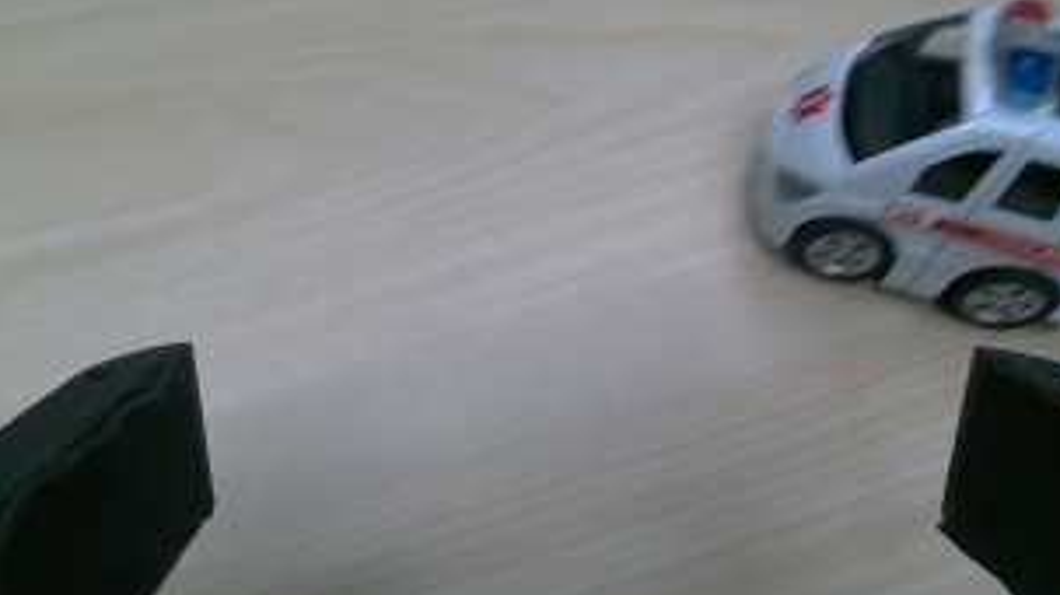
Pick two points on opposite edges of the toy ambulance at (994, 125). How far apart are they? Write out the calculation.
True span ≈ 5.1 cm
Edge pixels: (941, 302), (1033, 0)
Span in the image = √((1033 − 941)² + (302 − 0)²) = 316 px
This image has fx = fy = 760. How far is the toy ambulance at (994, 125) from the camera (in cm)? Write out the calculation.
Distance from the camera = focal length × true span / span in the image = 760 × 5.1 / 316 = 12.3 cm
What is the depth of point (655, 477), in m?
0.13
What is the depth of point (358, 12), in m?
0.17
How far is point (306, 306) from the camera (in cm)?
13.8
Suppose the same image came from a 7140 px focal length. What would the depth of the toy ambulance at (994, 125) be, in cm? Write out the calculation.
Distance from the camera = focal length × true span / span in the image = 7140 × 5.1 / 316 = 115.2 cm
